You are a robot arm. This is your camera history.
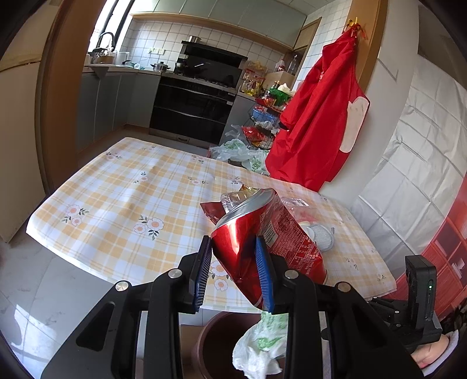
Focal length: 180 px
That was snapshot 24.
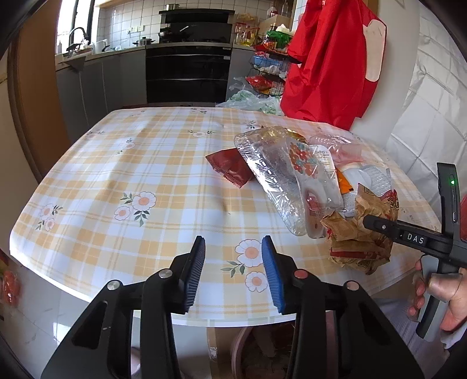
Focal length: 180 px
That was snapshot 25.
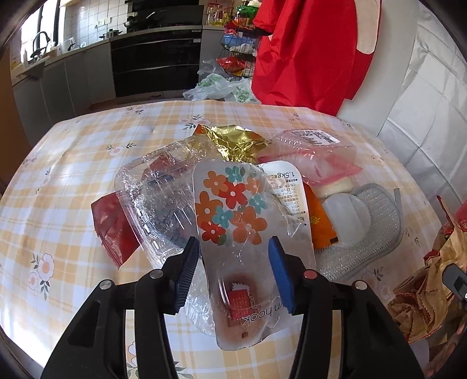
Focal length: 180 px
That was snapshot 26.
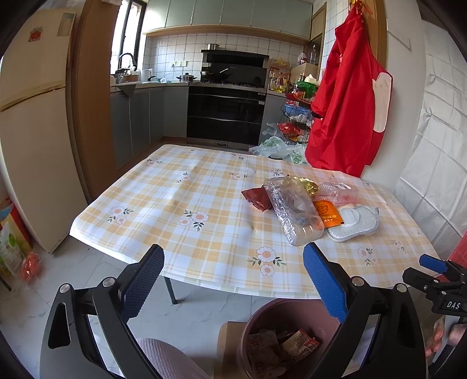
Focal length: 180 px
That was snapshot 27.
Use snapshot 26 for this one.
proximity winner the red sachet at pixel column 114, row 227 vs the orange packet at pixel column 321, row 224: The red sachet
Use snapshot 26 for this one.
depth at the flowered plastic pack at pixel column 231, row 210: 140 mm
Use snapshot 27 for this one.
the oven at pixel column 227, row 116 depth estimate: 1947 mm
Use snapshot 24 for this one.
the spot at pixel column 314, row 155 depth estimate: 730 mm
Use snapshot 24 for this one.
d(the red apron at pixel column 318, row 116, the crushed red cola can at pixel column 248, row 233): 727 mm
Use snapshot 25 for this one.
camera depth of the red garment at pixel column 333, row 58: 405 mm
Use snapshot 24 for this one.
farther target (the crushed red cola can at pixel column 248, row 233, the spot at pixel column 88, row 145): The spot at pixel column 88, row 145
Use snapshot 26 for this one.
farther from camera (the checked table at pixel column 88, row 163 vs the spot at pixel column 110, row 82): The spot at pixel column 110, row 82
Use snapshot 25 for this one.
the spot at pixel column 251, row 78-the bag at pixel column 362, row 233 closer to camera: The bag at pixel column 362, row 233
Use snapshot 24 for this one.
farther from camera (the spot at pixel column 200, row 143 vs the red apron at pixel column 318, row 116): The spot at pixel column 200, row 143
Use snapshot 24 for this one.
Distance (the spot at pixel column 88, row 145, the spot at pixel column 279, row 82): 1725 mm
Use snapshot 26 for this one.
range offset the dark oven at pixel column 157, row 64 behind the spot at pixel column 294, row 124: 874 mm
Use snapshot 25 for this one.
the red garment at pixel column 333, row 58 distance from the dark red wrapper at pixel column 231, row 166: 562 mm
